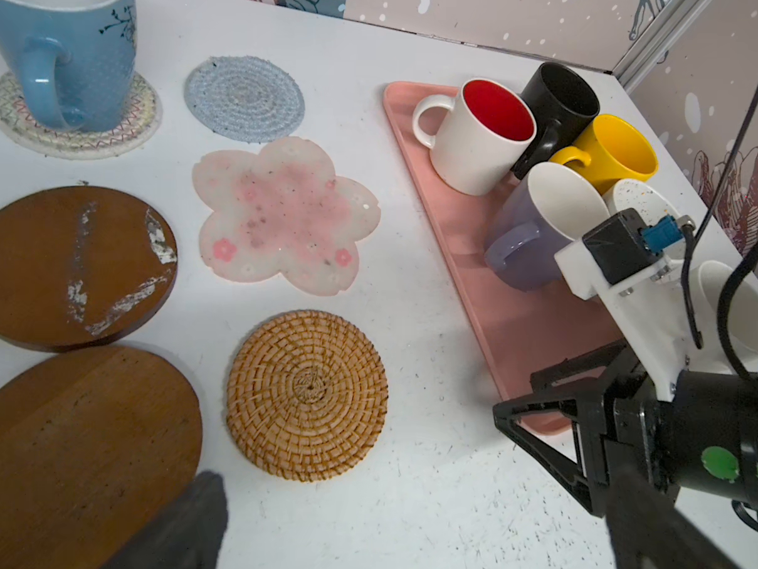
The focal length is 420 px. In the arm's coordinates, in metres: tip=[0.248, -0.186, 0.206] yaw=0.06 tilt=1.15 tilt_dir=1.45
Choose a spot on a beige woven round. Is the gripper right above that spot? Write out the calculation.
Beige woven round: at (305, 379)
Where the gripper would land: (279, 552)
Offset right in the image ≈ 0.000 m
Offset up in the image ≈ 0.090 m
Image right, in the arm's axes = (cos(yaw), sin(yaw)) = (cos(0.06), sin(0.06)) = (0.998, 0.060)
Image up, in the arm's axes = (-sin(yaw), cos(yaw)) = (-0.060, 0.998)
Move = offset right × image right + offset up × image up = 0.000 × (0.998, 0.060) + 0.090 × (-0.060, 0.998) = (-0.005, 0.090) m
New position = tip + move = (0.248, -0.186) + (-0.005, 0.090) = (0.243, -0.096) m
Distance to move = √((-0.005)² + 0.090²) = 0.090 m
Lined up (within 0.02 m)? 0.090 ≥ 0.02, so no
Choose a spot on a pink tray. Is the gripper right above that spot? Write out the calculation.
Pink tray: at (539, 327)
Where the gripper would land: (279, 552)
Offset right in the image ≈ 0.208 m
Offset up in the image ≈ 0.166 m
Image right, in the arm's axes = (cos(yaw), sin(yaw)) = (cos(0.06), sin(0.06)) = (0.998, 0.060)
Image up, in the arm's axes = (-sin(yaw), cos(yaw)) = (-0.060, 0.998)
Move = offset right × image right + offset up × image up = 0.208 × (0.998, 0.060) + 0.166 × (-0.060, 0.998) = (0.198, 0.178) m
New position = tip + move = (0.248, -0.186) + (0.198, 0.178) = (0.446, -0.008) m
Distance to move = √(0.198² + 0.178²) = 0.266 m
Lined up (within 0.02 m)? 0.266 ≥ 0.02, so no
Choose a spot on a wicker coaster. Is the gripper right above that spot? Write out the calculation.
Wicker coaster: at (63, 143)
Where the gripper would land: (279, 552)
Offset right in the image ≈ -0.196 m
Offset up in the image ≈ 0.226 m
Image right, in the arm's axes = (cos(yaw), sin(yaw)) = (cos(0.06), sin(0.06)) = (0.998, 0.060)
Image up, in the arm's axes = (-sin(yaw), cos(yaw)) = (-0.060, 0.998)
Move = offset right × image right + offset up × image up = -0.196 × (0.998, 0.060) + 0.226 × (-0.060, 0.998) = (-0.209, 0.214) m
New position = tip + move = (0.248, -0.186) + (-0.209, 0.214) = (0.039, 0.028) m
Distance to move = √((-0.209)² + 0.214²) = 0.299 m
Lined up (within 0.02 m)? 0.299 ≥ 0.02, so no
